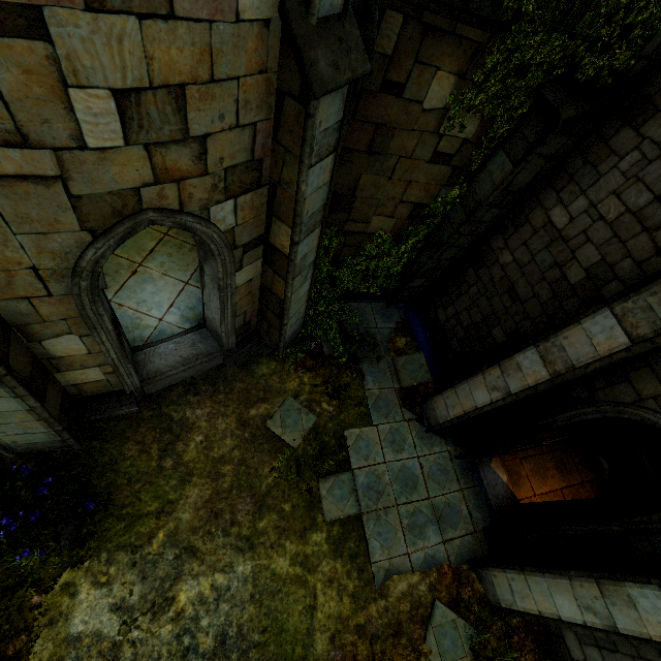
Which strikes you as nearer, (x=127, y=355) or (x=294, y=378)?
(x=127, y=355)

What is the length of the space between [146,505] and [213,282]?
3.91 meters

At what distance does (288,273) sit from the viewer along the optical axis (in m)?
5.31

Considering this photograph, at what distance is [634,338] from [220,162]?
545cm

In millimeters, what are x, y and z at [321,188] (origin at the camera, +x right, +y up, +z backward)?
(-123, 1996, -4645)

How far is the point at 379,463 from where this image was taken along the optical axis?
272 inches

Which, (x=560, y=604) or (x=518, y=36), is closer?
(x=518, y=36)

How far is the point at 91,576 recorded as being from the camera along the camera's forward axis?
4.86 m

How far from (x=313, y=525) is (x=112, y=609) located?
3.18m

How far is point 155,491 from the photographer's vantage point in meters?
5.71

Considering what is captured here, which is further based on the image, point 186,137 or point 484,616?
point 484,616

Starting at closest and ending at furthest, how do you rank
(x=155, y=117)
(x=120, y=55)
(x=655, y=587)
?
(x=120, y=55) < (x=155, y=117) < (x=655, y=587)

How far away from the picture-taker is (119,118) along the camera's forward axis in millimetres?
2729

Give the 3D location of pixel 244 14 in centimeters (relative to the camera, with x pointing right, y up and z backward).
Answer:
(-73, 268, -280)

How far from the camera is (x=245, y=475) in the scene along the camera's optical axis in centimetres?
629

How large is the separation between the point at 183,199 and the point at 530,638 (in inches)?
348

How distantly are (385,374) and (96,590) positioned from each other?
20.7 feet

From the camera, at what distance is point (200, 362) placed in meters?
6.74

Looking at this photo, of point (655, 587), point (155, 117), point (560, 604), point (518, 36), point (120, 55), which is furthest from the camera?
point (560, 604)

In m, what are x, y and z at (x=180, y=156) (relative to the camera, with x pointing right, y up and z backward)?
(-1.49, 1.72, -3.27)

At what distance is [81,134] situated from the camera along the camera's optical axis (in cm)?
268

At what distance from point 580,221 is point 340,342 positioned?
503 centimetres

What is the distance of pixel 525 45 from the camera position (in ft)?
15.5
